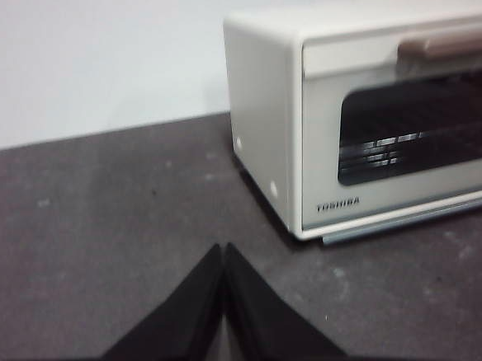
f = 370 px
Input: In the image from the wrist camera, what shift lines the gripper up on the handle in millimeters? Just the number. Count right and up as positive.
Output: [152, 57]
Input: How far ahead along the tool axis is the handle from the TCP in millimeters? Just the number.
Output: 161
